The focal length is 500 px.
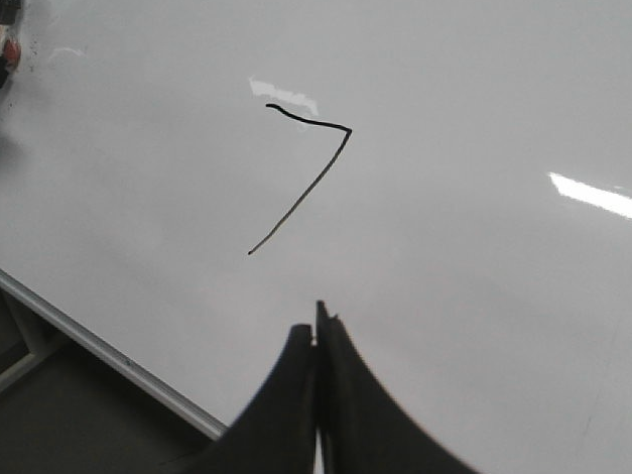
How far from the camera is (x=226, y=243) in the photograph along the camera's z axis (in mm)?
427

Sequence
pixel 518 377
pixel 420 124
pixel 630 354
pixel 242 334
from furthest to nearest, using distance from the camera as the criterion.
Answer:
pixel 242 334 → pixel 420 124 → pixel 518 377 → pixel 630 354

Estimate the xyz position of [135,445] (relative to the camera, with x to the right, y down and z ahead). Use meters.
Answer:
(-0.398, 0.458, 1.112)

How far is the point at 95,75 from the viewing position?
48.5 centimetres

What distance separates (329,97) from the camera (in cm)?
38.5

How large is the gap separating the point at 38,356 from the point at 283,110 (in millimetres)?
1076

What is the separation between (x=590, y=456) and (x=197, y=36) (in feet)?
1.413

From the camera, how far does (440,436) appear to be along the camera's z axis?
1.151 feet

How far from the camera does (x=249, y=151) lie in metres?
0.415

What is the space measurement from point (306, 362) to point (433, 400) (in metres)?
0.289

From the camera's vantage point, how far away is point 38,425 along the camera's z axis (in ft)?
3.689

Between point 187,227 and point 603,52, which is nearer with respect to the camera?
point 603,52

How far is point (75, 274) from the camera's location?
1.668ft

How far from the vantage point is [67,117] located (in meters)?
0.502

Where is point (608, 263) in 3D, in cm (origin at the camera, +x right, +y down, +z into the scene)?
(18.0, 1.6, 31.0)

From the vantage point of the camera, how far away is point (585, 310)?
1.036ft

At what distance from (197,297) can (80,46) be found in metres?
0.279

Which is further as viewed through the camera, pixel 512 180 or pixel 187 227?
pixel 187 227

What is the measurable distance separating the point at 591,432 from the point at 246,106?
340 millimetres

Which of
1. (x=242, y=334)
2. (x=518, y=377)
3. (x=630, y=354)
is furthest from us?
(x=242, y=334)

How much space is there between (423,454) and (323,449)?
39 mm

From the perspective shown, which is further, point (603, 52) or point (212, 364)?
point (212, 364)

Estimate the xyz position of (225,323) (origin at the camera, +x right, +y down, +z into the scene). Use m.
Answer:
(-0.078, 0.074, 0.429)
